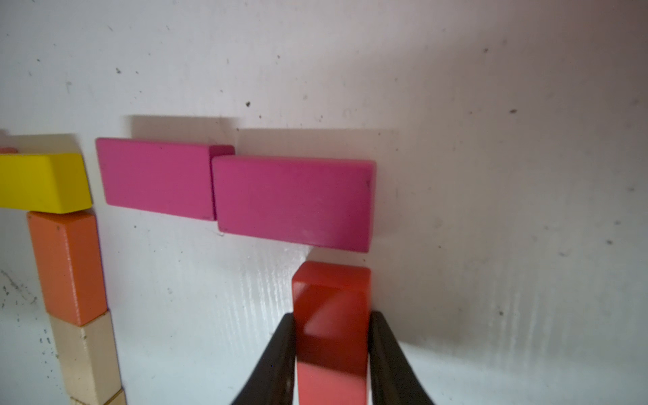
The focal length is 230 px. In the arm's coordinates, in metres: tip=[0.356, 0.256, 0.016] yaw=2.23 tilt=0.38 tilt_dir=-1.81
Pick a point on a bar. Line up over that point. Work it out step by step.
Bar: at (293, 200)
Spot straight below the gripper: (328, 329)
Error right in the picture ≈ -0.012 m
Error up in the picture ≈ 0.052 m
Picture right, in the arm's axes = (cos(yaw), sin(yaw)) = (cos(2.23), sin(2.23)) = (-0.612, 0.790)
Picture up, in the arm's axes = (-sin(yaw), cos(yaw)) = (-0.790, -0.612)
Move = error right · picture right + error up · picture up = -0.012 · (-0.612, 0.790) + 0.052 · (-0.790, -0.612) = (-0.034, -0.041) m
Target = tip + move = (0.356, 0.256) + (-0.034, -0.041) = (0.322, 0.215) m
Distance to move = √((-0.034)² + (-0.041)²) = 0.053 m
Already lined up (within 0.02 m)? 0.053 ≥ 0.02, so no
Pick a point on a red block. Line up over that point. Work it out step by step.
Red block: at (331, 298)
Spot straight below the gripper: (328, 329)
Error right in the picture ≈ 0.003 m
Error up in the picture ≈ 0.018 m
Picture right, in the arm's axes = (cos(yaw), sin(yaw)) = (cos(2.23), sin(2.23)) = (-0.612, 0.790)
Picture up, in the arm's axes = (-sin(yaw), cos(yaw)) = (-0.790, -0.612)
Move = error right · picture right + error up · picture up = 0.003 · (-0.612, 0.790) + 0.018 · (-0.790, -0.612) = (-0.016, -0.009) m
Target = tip + move = (0.356, 0.256) + (-0.016, -0.009) = (0.340, 0.247) m
Distance to move = √((-0.016)² + (-0.009)²) = 0.018 m
Already lined up (within 0.02 m)? 0.018 < 0.02, so yes
